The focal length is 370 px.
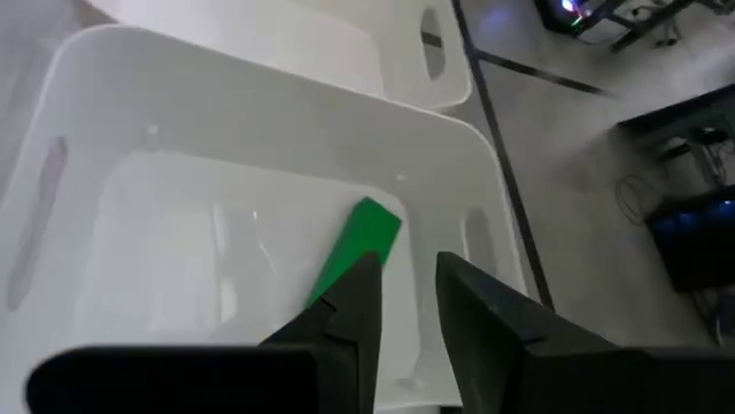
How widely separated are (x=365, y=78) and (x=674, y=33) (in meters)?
4.565

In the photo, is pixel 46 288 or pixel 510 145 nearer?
pixel 46 288

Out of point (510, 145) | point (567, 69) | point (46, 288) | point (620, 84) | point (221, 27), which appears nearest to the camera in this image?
point (46, 288)

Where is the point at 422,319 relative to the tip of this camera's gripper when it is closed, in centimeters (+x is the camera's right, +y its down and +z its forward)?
(2.5, 5.3, 12.8)

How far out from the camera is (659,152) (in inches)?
99.04

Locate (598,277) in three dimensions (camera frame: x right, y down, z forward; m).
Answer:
(1.094, 0.336, 1.742)

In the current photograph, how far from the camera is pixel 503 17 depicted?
7.261ft

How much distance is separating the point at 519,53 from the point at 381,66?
217.4cm

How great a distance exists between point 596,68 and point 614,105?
0.301 m

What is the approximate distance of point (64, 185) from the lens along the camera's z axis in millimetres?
140

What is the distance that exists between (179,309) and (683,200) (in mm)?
2690

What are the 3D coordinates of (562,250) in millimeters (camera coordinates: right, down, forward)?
(888, 199, 1684)

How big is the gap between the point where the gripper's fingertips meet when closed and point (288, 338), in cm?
5.5

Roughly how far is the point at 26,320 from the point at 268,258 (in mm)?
103

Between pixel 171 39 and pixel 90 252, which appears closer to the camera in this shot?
pixel 171 39

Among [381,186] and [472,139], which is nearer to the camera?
[472,139]

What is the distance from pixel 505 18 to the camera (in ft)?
7.267

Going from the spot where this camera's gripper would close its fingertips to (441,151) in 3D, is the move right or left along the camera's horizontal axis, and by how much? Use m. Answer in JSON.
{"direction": "right", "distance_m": 0.034}

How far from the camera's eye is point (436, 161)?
0.228 m

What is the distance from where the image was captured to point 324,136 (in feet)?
0.675

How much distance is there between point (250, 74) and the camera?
0.529 feet

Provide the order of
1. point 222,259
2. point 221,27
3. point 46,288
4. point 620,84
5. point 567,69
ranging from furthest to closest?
1. point 620,84
2. point 567,69
3. point 221,27
4. point 222,259
5. point 46,288

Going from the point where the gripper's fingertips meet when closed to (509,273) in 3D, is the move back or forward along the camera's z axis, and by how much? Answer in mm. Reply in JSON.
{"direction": "forward", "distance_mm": 80}

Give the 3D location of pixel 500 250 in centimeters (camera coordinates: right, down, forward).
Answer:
(7.0, 2.3, 19.6)

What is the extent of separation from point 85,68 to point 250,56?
0.457ft

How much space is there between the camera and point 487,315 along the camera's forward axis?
0.069 m

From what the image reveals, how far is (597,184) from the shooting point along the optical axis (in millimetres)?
2036
